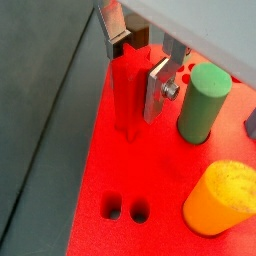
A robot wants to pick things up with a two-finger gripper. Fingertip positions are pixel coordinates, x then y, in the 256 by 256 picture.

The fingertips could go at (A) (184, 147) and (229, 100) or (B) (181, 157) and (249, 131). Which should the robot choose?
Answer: A

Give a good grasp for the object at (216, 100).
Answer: [[172, 99], [230, 126]]

